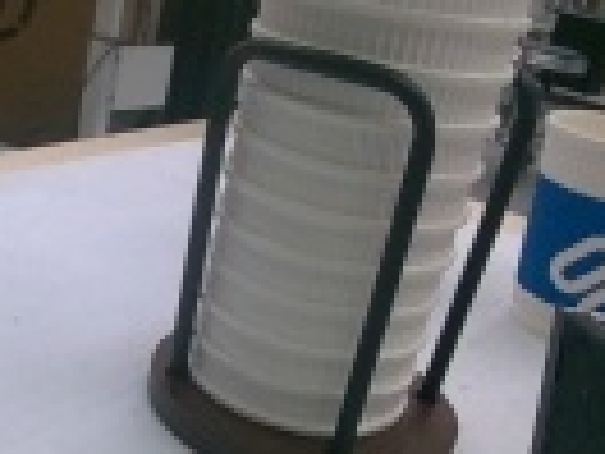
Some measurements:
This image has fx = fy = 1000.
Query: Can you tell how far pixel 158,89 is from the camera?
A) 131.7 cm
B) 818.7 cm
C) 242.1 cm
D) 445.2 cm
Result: C
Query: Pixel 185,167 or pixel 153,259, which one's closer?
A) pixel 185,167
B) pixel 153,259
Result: B
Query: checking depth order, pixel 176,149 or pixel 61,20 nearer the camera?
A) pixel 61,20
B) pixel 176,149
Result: B
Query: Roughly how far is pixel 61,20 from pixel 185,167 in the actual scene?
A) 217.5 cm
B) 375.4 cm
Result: A
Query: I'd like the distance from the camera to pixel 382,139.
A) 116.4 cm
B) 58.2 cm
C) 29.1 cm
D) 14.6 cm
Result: C
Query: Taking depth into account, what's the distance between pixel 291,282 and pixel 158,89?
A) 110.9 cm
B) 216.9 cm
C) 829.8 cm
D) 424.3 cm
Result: B
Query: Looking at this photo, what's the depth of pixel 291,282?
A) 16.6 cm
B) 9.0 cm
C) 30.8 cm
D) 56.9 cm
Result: C
